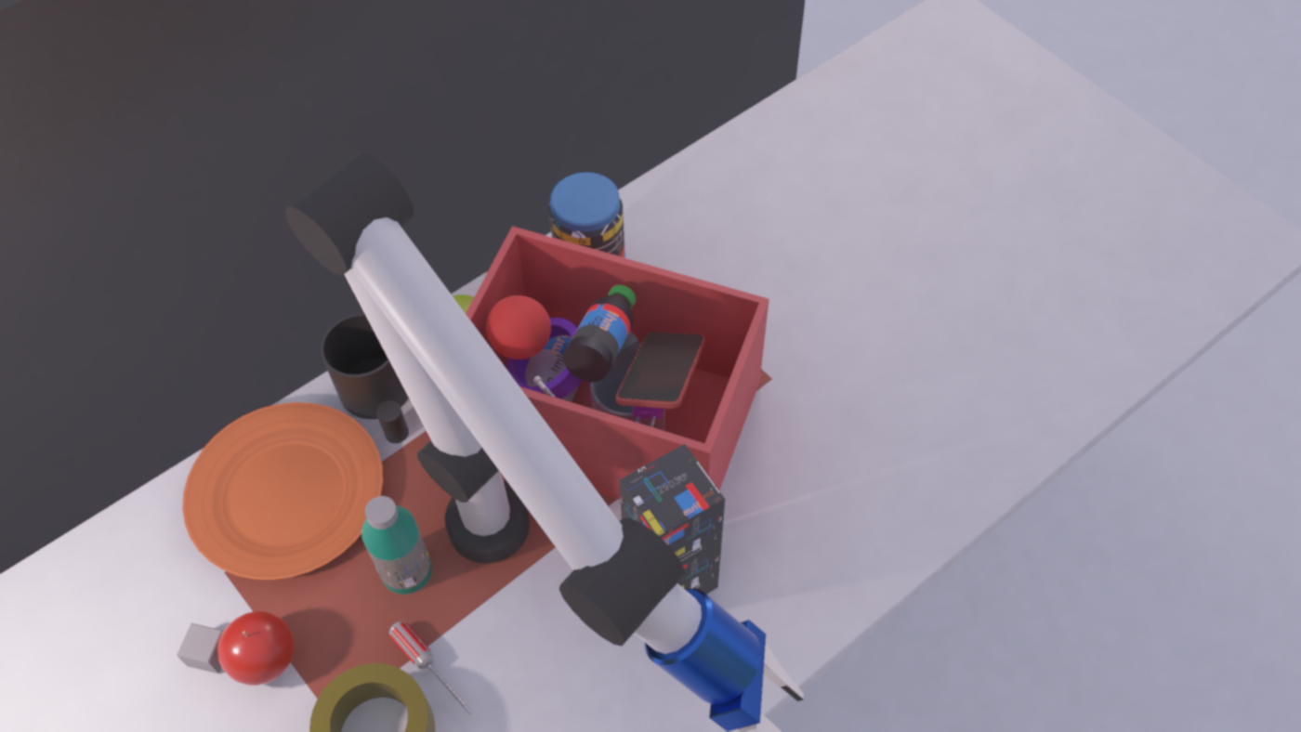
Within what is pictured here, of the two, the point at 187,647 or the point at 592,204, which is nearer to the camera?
the point at 187,647

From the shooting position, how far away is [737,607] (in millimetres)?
1341

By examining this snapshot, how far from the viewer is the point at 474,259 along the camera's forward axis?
81.87 inches

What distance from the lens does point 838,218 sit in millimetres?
1627

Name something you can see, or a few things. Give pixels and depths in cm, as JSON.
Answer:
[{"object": "cube", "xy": [201, 648], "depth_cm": 128.7}, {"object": "bottle", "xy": [396, 546], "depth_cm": 126.4}]

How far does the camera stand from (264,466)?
1436 millimetres

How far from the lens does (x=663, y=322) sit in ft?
4.743

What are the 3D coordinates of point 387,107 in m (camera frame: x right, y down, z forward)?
(-0.357, -0.352, 1.713)

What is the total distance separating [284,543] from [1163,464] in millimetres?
1732

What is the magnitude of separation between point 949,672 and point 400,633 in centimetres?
121.8

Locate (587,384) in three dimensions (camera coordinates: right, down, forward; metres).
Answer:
(-0.074, 0.021, 1.492)

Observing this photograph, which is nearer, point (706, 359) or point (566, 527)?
point (566, 527)

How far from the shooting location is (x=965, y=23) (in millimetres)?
1819

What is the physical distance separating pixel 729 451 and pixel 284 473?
50.5cm

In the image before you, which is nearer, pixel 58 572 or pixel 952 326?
pixel 58 572

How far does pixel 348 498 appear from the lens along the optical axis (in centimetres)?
141.0

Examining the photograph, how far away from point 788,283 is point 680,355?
26.8 centimetres

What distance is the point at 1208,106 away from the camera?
2.924 metres
